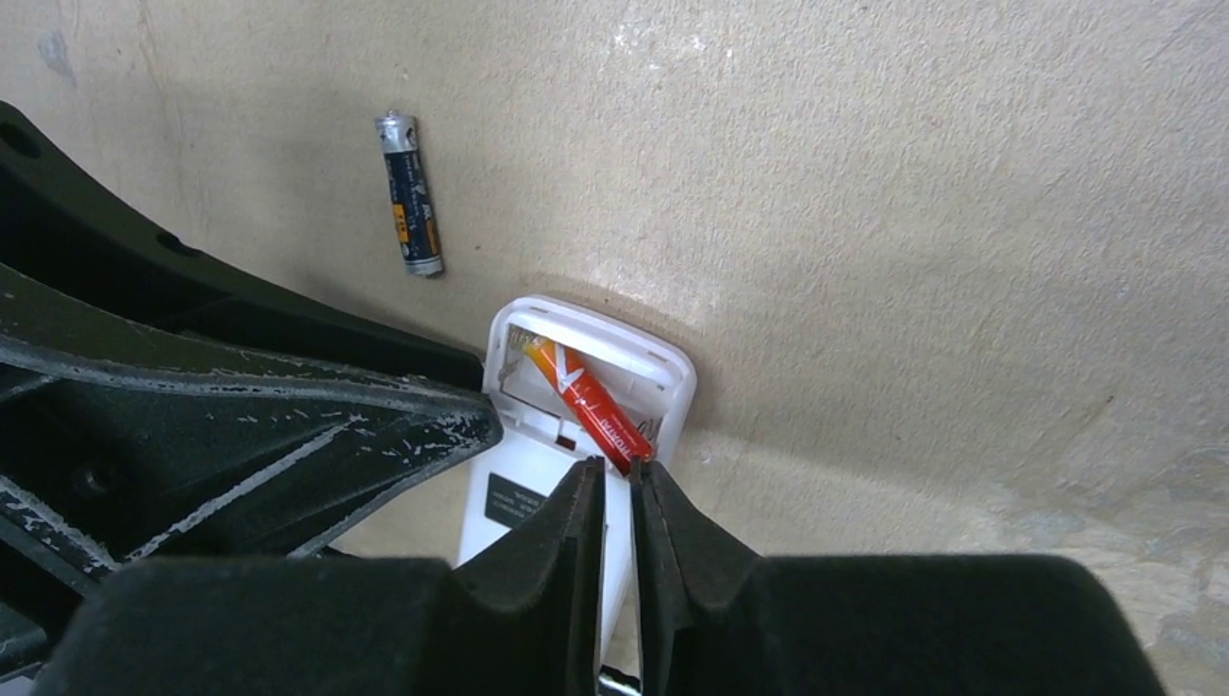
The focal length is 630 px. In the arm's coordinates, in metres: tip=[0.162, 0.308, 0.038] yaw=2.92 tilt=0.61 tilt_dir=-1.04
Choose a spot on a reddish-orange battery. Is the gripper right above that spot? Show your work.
Reddish-orange battery: at (587, 405)
Going straight down, the gripper lands at: (634, 450)
Offset right in the image ≈ -0.013 m
Offset up in the image ≈ 0.009 m
Image right, in the arm's axes = (cos(yaw), sin(yaw)) = (cos(2.92), sin(2.92)) = (-0.976, 0.220)
Image up, in the arm's axes = (-sin(yaw), cos(yaw)) = (-0.220, -0.976)
Move = offset right * image right + offset up * image up = -0.013 * (-0.976, 0.220) + 0.009 * (-0.220, -0.976) = (0.011, -0.012) m
New position = tip + move = (0.162, 0.308) + (0.011, -0.012) = (0.173, 0.296) m
Length of the move = sqrt(0.011^2 + (-0.012)^2) = 0.016 m
Lined up (within 0.02 m)? 0.016 < 0.02, so yes
